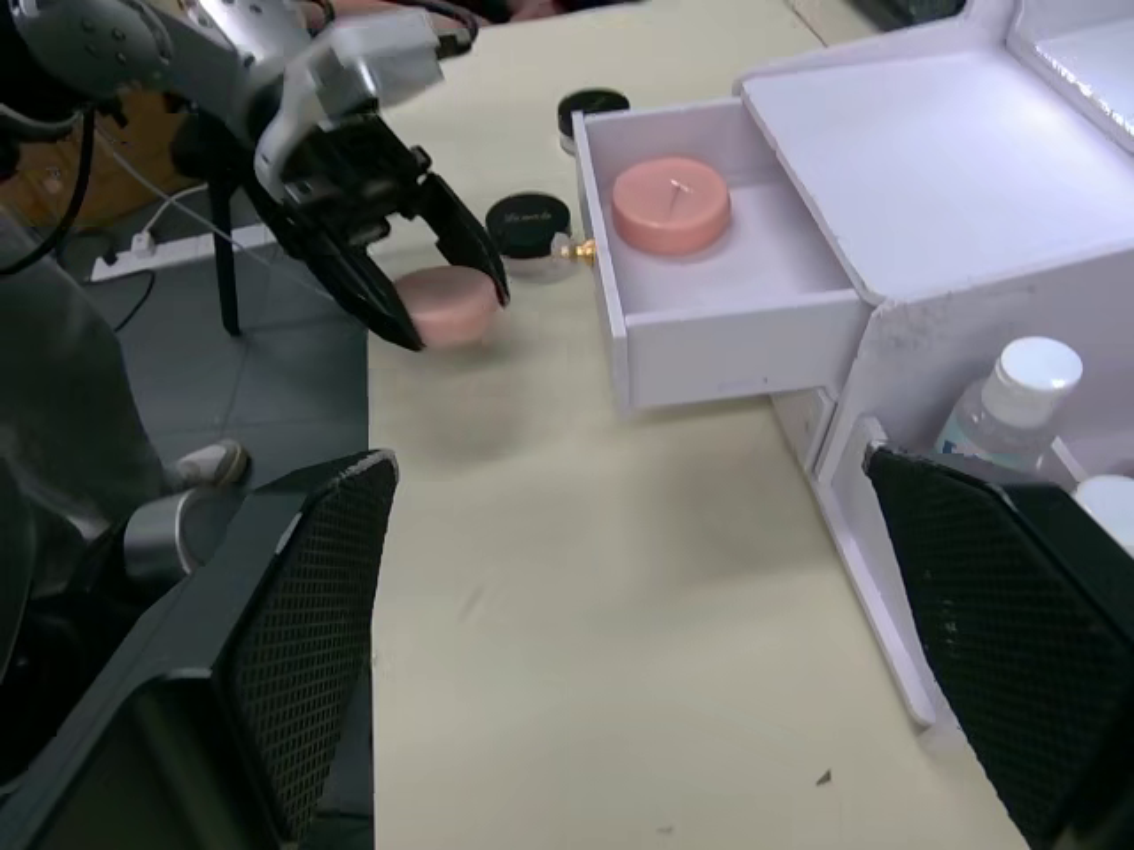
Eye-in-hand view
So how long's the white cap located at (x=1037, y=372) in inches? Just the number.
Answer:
1.1
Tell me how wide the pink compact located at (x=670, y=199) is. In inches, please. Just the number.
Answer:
2.0
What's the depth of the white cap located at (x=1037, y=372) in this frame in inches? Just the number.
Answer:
8.1
